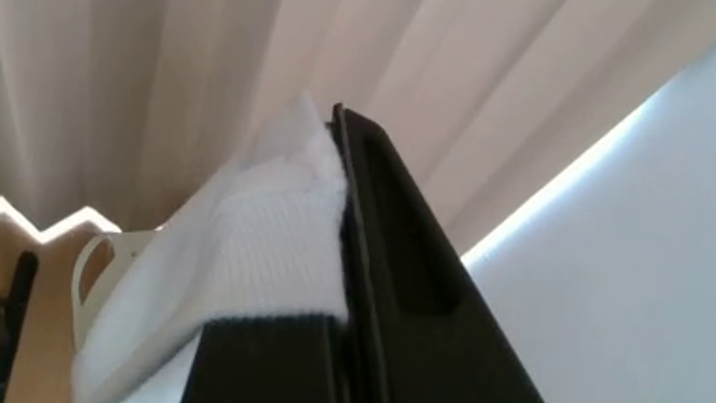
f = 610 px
what depth is the surface at 109,207 at
Reply in plain English.
Answer: 133.7 centimetres from the camera.
dist the surface at 632,145 to the surface at 542,98? Reply in plain English.
Answer: Roughly 17.3 centimetres in a straight line.
How far from the camera would you say the surface at 432,72 is? Reply in plain English.
Answer: 97.2 centimetres or so.
What's the as-the-crow-flies distance from the surface at 688,330 to the surface at 295,25? Reply in plain English.
Answer: Looks like 70.5 centimetres.
What's the range from the camera to the surface at 523,233? Reply in plain English.
Answer: Somewhere near 134.0 centimetres.
How far does the camera sit from the surface at 542,98? Reply in plain English.
Answer: The surface at 542,98 sits about 103.8 centimetres away.
The surface at 632,145 — depth? Reply in plain English.
Answer: It's 107.5 centimetres away.
What's the camera depth reading for the surface at 295,25? Reply in plain English.
Answer: 85.9 centimetres.
